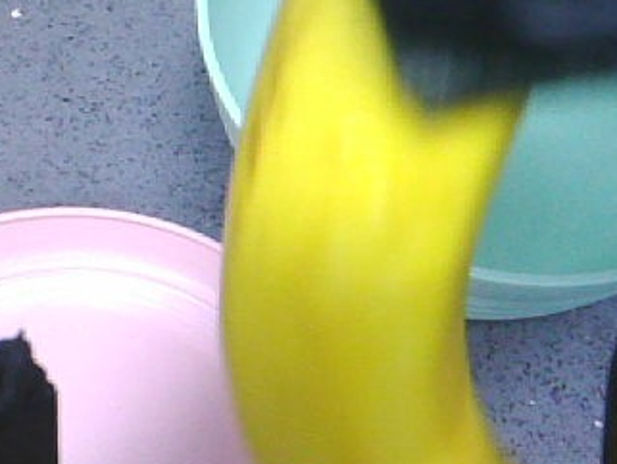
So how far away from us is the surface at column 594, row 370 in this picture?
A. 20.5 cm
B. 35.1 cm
B
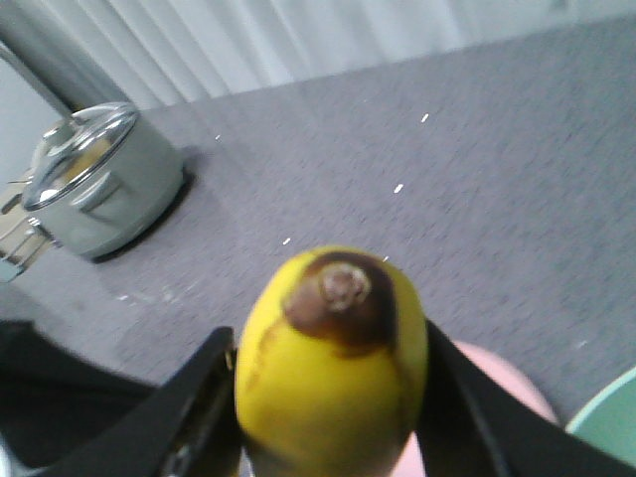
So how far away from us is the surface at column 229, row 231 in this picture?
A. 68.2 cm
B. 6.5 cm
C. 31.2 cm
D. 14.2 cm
A
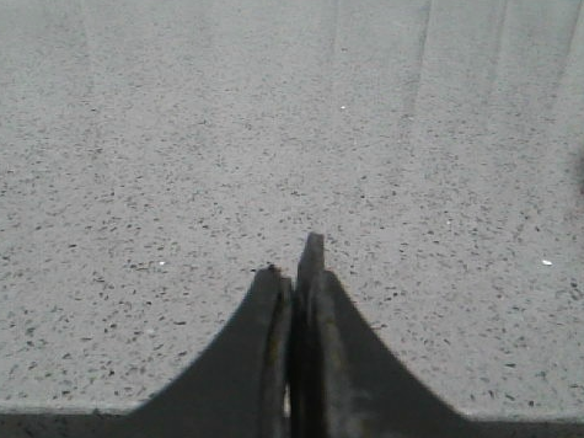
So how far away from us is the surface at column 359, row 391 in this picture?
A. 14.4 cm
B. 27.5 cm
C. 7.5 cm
C
